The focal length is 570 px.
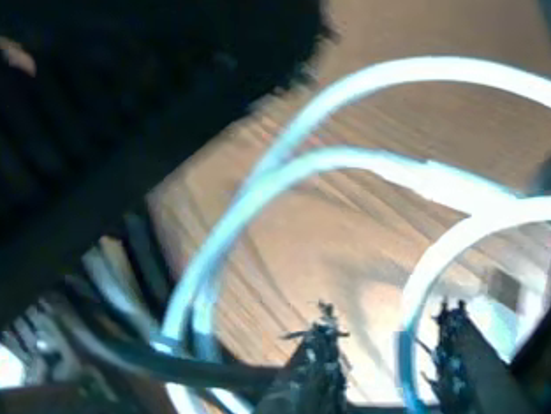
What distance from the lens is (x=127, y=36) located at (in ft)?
0.257

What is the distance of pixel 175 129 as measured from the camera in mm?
88

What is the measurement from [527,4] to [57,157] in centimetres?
24.8

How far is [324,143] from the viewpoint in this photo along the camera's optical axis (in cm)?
34.6

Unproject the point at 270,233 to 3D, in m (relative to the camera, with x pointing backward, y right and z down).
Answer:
(-0.371, -0.002, 0.016)

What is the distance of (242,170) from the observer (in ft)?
1.312

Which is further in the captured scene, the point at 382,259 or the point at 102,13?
the point at 382,259

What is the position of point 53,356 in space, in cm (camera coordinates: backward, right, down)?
(-48.4, -16.8, 11.5)

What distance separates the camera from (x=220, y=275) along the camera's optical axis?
39.9cm

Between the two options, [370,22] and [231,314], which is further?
[231,314]

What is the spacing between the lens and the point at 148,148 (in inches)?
3.46

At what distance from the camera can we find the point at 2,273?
90 millimetres

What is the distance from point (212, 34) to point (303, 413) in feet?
0.172

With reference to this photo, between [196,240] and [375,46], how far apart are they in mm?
190

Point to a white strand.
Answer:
[481, 69]

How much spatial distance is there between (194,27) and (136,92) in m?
0.013

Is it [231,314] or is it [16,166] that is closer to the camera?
[16,166]

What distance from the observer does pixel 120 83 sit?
84mm
